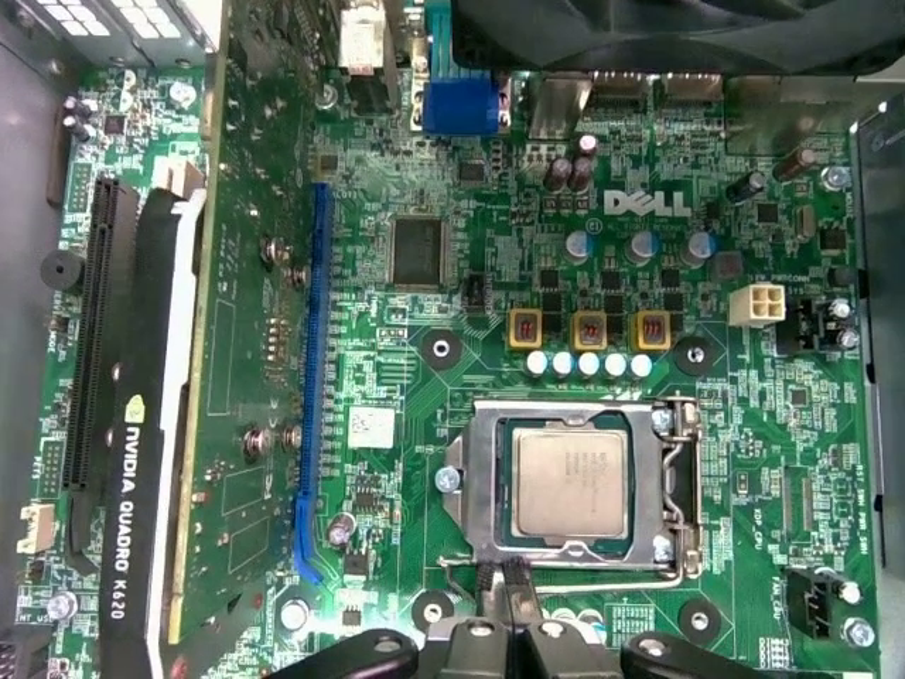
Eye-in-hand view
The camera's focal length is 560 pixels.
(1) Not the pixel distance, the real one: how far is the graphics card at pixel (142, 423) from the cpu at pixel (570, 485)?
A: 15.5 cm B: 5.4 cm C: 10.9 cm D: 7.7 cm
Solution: C
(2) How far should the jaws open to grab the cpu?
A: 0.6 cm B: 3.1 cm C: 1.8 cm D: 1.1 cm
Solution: B
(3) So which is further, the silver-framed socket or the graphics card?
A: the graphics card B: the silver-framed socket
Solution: B
